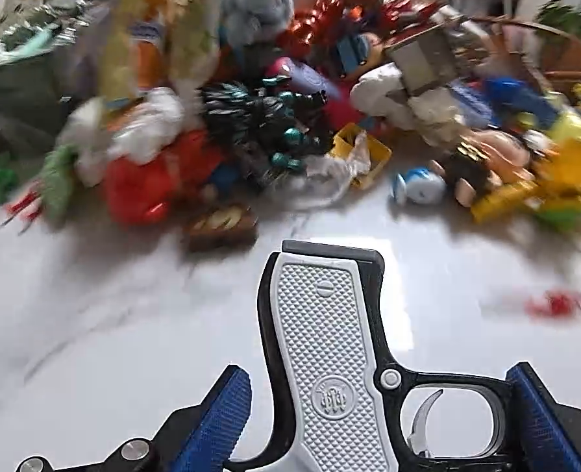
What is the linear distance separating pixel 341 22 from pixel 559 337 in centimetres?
28.4

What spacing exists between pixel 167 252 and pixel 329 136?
0.421ft

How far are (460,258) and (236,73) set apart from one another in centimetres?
19.2

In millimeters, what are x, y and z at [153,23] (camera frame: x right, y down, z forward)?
(-93, -134, 219)

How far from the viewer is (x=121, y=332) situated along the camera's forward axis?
19.3 cm

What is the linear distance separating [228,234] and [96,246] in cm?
8.8

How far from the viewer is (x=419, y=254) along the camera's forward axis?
0.239m

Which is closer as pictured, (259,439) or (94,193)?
(259,439)

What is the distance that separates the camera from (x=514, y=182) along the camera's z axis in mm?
257

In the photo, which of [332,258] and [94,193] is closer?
[332,258]

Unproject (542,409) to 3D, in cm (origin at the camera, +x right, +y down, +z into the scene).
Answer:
(5.8, 4.1, 7.4)

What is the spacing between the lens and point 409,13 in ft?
0.938

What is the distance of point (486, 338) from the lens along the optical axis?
0.642 feet

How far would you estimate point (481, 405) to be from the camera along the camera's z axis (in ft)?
0.548

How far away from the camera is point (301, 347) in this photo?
98 millimetres

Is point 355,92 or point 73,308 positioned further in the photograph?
point 355,92

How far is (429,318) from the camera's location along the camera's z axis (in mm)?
205

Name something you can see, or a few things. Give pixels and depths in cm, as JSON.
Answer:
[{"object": "white counter", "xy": [52, 316], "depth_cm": 19.6}]
